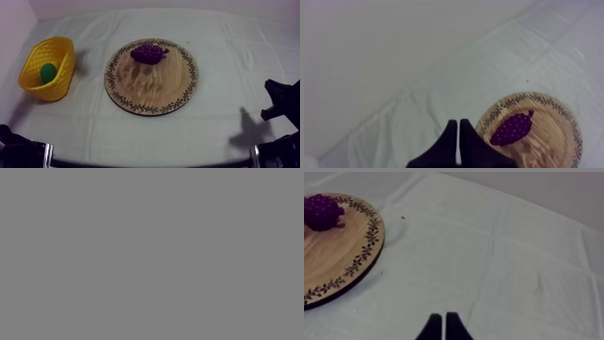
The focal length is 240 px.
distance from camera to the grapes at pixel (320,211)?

About 0.337 metres

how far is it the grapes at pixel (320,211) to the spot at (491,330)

About 0.319 metres

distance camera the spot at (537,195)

About 0.581 metres

